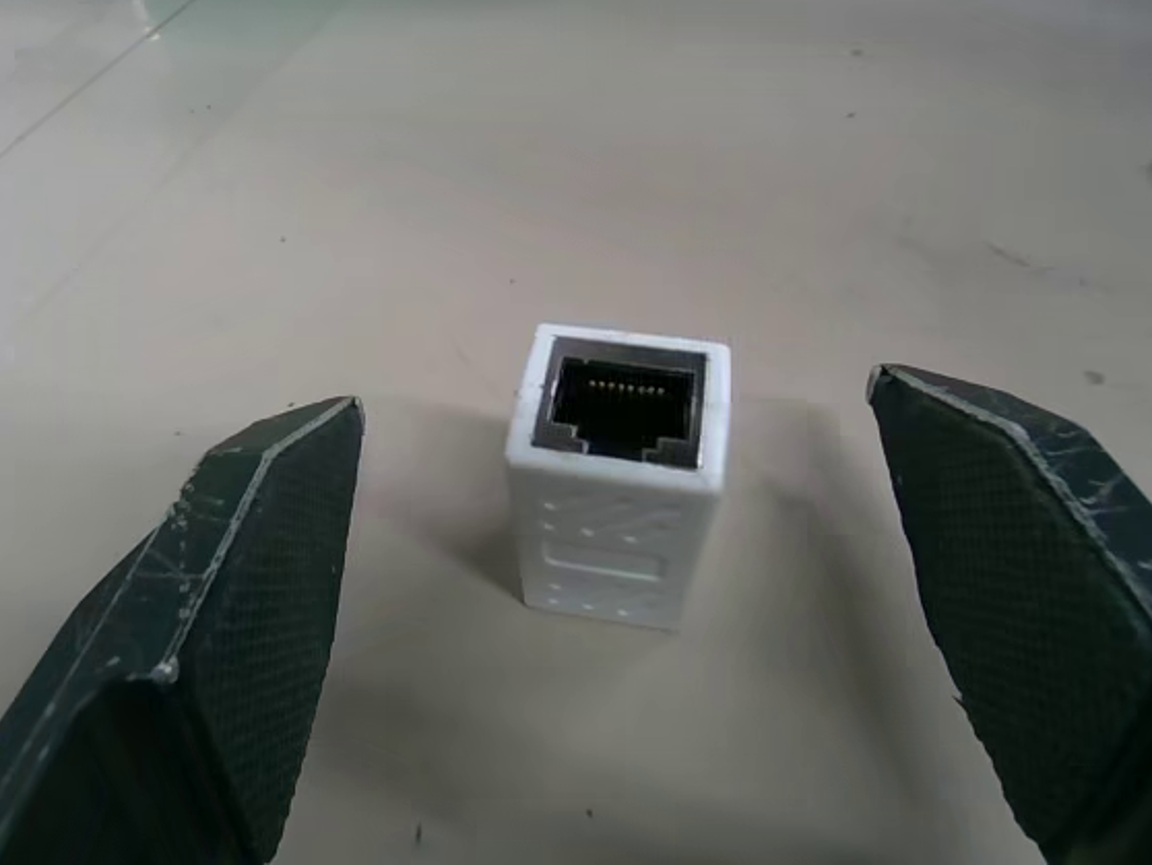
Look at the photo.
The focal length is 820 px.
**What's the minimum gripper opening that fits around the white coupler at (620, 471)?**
2.0 centimetres

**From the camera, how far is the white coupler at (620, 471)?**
7.8 centimetres

